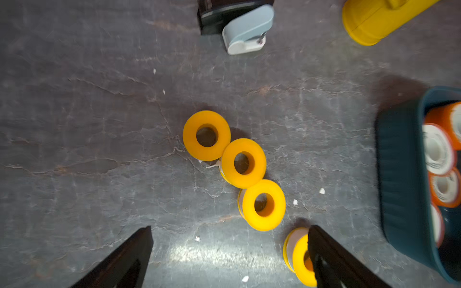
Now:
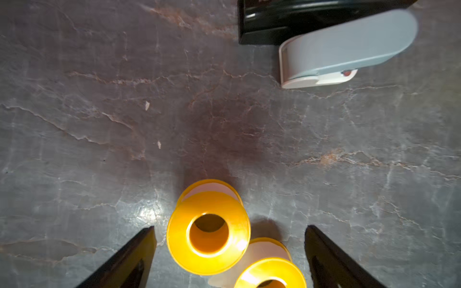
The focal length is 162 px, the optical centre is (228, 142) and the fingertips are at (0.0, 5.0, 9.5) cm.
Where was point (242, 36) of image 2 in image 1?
[202, 29]
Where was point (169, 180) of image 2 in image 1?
[172, 112]
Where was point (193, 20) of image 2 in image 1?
[174, 26]
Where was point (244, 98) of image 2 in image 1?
[209, 62]
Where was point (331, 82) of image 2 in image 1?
[254, 48]
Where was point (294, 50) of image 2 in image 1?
[228, 29]
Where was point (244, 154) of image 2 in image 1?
[215, 92]
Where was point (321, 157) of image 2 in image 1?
[259, 89]
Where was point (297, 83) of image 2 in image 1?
[234, 47]
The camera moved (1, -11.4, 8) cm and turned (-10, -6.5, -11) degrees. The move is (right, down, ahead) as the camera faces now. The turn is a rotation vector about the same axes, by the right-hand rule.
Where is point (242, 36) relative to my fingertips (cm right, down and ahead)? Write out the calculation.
Same point in image 1: (202, 29)
Lens distortion: small, but non-square pixels can throw off triangulation
Estimated depth ≈ 11.5 cm
Right of the camera ≈ 1.0 cm
Down from the camera ≈ -7.1 cm
From the fingertips = (right, down, depth) - fingertips = (1.0, -7.1, 11.5) - (0.0, 5.0, 9.5) = (1.0, -12.1, 2.0) cm
Would the fingertips close on that exact spot? no
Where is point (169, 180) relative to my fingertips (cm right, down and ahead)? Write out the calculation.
Same point in image 1: (172, 112)
Lens distortion: small
Corrected for the turn = (172, 112) rotated by (10, 6.5, 11) degrees = (199, 74)
Disparity in y = 74 - 180 = -106 px
Pixels from centre = 74 - 142 = -68 px
Depth = (focal length * move down - pixels from centre * move ahead) / disparity = (162 * (-11.4) - (-68) * 8) / (-106) = (-1846.8 - (-544)) / (-106) = -1302.8 / (-106) = 12.3 cm
Right of the camera ≈ -4.5 cm
Down from the camera ≈ 2.7 cm
From the fingertips = (right, down, depth) - fingertips = (-4.5, 2.7, 12.3) - (0.0, 5.0, 9.5) = (-4.5, -2.3, 2.8) cm
Would the fingertips close on that exact spot? no
